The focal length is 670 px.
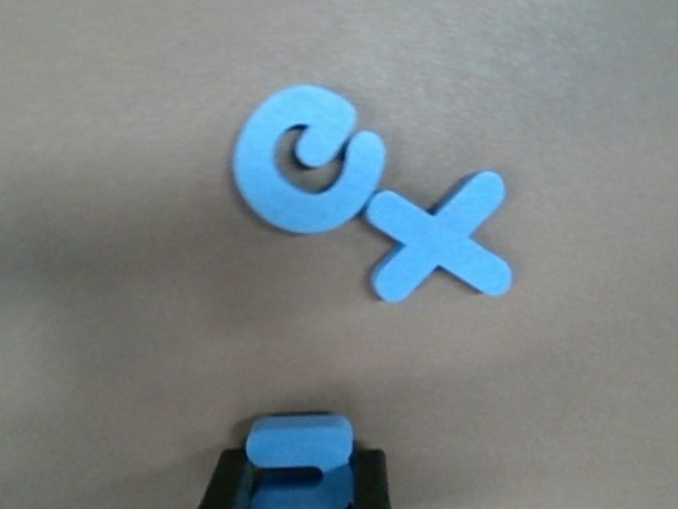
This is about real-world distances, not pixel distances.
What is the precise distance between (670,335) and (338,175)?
9.4 centimetres

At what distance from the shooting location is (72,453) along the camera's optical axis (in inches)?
6.21

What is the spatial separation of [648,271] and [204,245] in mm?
108

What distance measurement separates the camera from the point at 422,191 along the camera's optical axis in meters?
0.156

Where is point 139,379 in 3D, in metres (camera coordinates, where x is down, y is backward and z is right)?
(0.029, -0.157, -0.047)

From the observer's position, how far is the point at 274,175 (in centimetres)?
14.5

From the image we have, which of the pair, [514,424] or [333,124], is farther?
[514,424]

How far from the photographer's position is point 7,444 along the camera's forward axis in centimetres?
15.6

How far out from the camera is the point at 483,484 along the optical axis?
0.168 meters

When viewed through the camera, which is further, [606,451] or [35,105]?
[606,451]

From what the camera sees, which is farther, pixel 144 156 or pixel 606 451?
pixel 606 451

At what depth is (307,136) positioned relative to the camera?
14.5cm

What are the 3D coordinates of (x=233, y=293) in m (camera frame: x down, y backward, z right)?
(0.009, -0.156, -0.025)

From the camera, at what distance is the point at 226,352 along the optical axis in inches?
6.20

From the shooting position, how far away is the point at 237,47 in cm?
14.7

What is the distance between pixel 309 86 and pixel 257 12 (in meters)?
0.021

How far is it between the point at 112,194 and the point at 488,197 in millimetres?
85

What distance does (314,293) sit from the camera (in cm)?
15.7

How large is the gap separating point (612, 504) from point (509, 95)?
109mm

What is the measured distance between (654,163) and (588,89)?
0.082ft

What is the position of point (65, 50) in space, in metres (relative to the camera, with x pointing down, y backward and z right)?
(-0.045, -0.144, -0.060)
